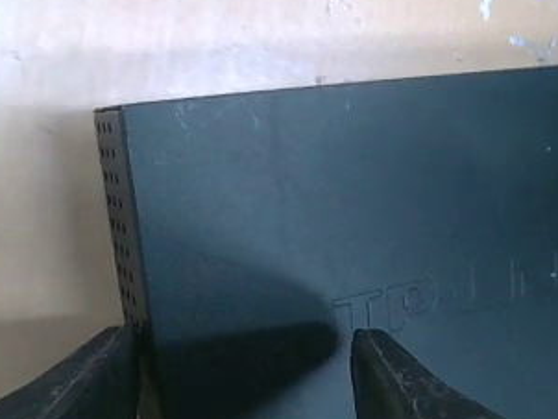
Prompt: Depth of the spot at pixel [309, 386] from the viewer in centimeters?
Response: About 14.8 cm.

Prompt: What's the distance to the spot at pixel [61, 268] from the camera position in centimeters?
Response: About 15.1 cm.

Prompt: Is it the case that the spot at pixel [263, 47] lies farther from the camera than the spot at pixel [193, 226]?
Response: Yes.

